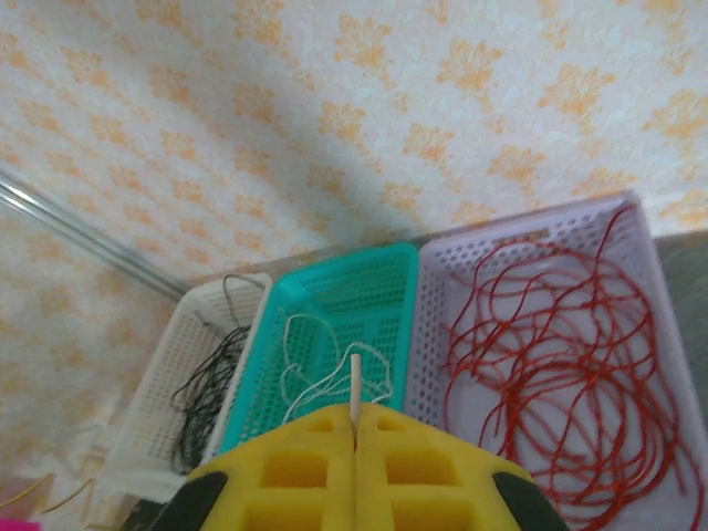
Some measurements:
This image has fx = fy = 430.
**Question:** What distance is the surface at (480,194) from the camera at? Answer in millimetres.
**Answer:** That's 499 millimetres.

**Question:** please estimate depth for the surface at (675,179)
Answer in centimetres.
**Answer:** The depth is 42.2 centimetres.

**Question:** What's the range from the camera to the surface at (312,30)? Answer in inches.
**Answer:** Its depth is about 14.7 inches.

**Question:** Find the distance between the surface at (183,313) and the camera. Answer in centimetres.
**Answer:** About 82.6 centimetres.

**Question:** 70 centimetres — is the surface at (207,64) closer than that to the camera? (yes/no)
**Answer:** Yes

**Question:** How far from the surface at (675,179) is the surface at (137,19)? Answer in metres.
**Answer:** Close to 0.540 metres.

